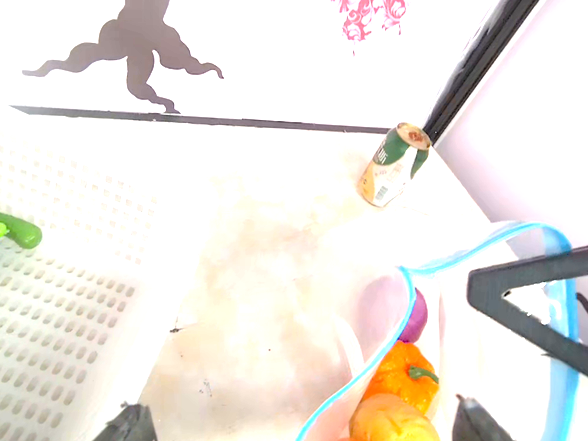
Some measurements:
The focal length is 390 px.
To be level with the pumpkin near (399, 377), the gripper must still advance 200 mm.
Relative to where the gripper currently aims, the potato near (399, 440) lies 75 mm to the right and 180 mm down.
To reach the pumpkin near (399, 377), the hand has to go right.
